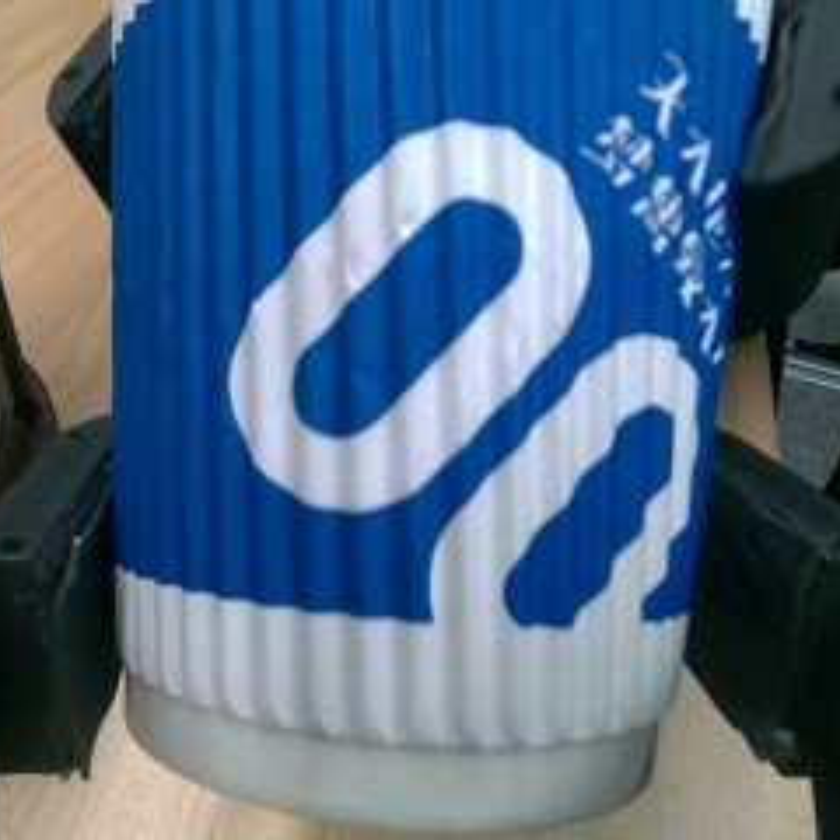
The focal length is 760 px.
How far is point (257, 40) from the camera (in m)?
0.056
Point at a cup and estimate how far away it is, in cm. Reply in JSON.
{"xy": [425, 183], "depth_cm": 5.3}
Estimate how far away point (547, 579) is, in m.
0.057
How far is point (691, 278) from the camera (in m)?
0.058
